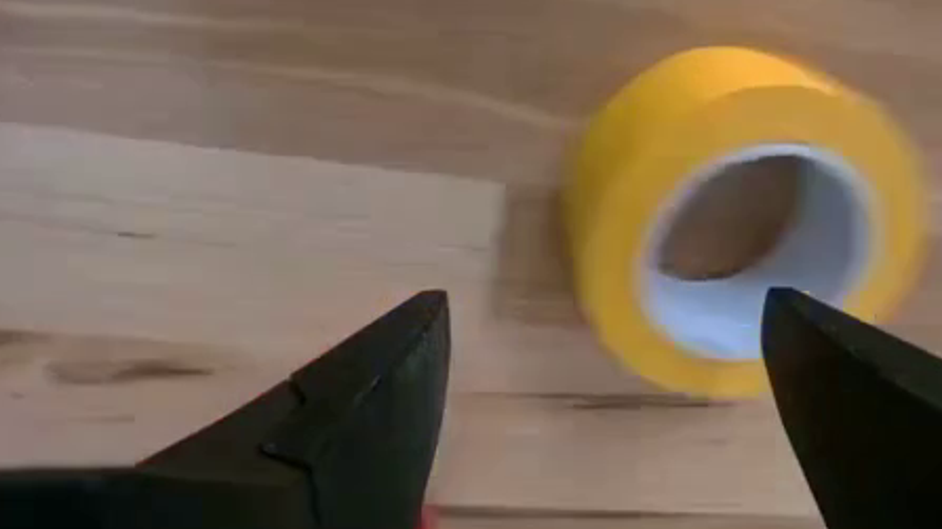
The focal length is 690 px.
- Am I, at my fingertips, closer than 9 centimeters to the yellow tape roll @ (747, 220)?
- Yep.
